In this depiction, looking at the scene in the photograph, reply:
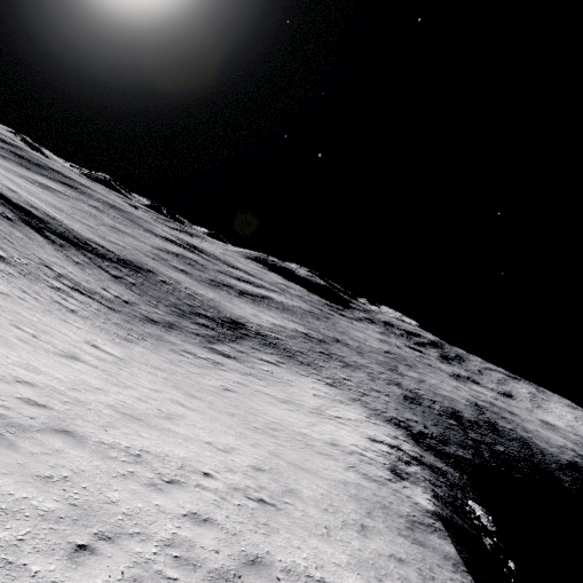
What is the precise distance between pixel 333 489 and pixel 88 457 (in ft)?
26.7

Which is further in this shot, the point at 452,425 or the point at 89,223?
the point at 89,223

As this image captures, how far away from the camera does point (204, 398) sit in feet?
52.6

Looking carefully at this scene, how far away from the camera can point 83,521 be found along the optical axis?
4598 millimetres

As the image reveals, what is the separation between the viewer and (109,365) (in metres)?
13.4

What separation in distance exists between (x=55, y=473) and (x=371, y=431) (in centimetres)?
2419

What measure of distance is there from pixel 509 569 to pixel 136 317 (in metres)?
25.3

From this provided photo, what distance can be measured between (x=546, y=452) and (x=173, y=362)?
57.2 metres

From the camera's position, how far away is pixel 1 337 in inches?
396

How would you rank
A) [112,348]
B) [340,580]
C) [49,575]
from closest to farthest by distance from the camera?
[49,575] < [340,580] < [112,348]

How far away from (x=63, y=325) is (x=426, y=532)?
16427mm

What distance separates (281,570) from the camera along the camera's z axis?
19.4 ft

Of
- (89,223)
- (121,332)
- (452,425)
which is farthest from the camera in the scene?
(89,223)

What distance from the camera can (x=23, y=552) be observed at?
367cm

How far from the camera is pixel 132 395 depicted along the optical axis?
36.5 feet

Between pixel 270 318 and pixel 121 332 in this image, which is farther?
pixel 270 318

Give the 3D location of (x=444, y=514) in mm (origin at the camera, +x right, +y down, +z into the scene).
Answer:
(7072, 10434, 17322)

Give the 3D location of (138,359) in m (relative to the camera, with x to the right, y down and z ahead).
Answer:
(-7.43, 3.29, 17.20)

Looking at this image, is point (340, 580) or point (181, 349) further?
point (181, 349)

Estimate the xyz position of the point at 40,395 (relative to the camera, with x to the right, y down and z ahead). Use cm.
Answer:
(-546, 228, 763)

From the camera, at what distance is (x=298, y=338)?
2072 inches

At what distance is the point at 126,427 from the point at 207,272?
6747 cm

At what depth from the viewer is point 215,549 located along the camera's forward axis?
5.56 m
